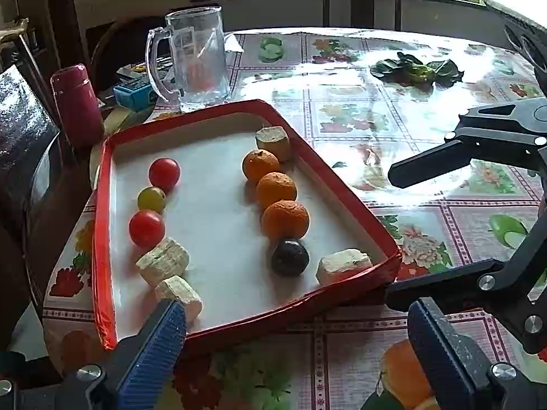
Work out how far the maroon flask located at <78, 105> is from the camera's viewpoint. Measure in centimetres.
Around 44 centimetres.

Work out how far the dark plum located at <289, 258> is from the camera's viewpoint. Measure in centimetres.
Around 24 centimetres.

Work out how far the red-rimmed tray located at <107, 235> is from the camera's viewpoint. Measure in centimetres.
Around 26 centimetres.

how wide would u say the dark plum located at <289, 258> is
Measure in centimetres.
Probably around 3 centimetres.

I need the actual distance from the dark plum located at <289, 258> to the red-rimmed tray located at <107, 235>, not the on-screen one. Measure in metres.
The distance is about 0.16 metres.

